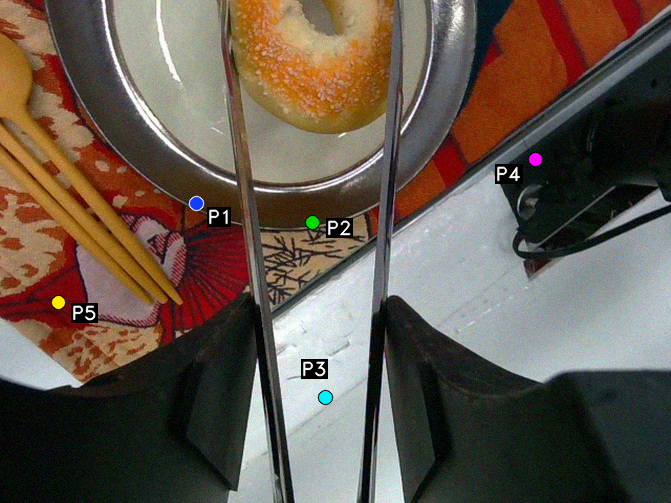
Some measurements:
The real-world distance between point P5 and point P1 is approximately 10.6cm.
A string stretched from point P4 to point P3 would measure 24.4cm.
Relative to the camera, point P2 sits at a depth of 25.0cm.
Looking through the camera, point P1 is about 22.3cm away.
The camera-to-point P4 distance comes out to 31.1cm.
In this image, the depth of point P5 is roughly 24.0cm.
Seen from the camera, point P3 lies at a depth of 32.0cm.
